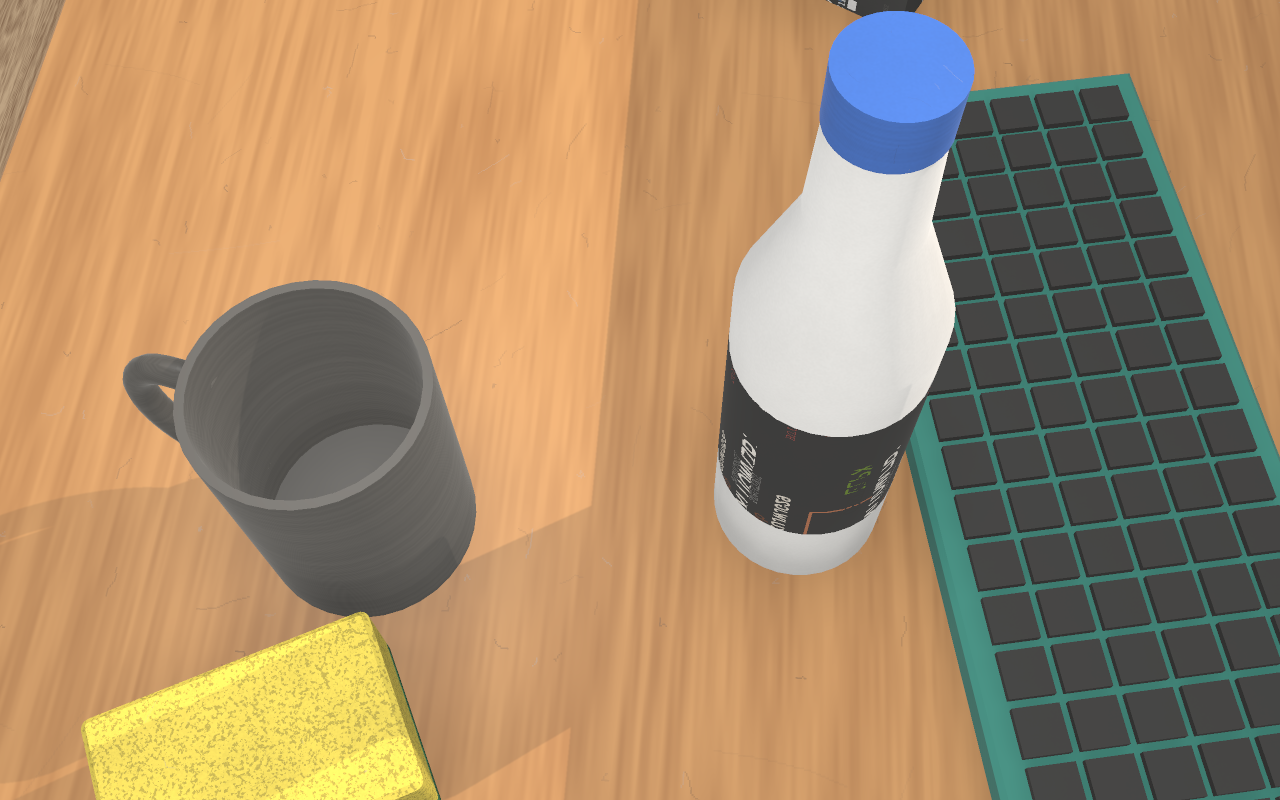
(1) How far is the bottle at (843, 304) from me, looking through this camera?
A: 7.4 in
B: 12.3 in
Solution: B
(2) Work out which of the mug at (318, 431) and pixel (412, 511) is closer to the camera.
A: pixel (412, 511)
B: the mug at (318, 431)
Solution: A
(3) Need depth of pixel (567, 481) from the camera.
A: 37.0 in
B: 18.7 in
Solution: B
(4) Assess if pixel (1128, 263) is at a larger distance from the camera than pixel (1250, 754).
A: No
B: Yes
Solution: B
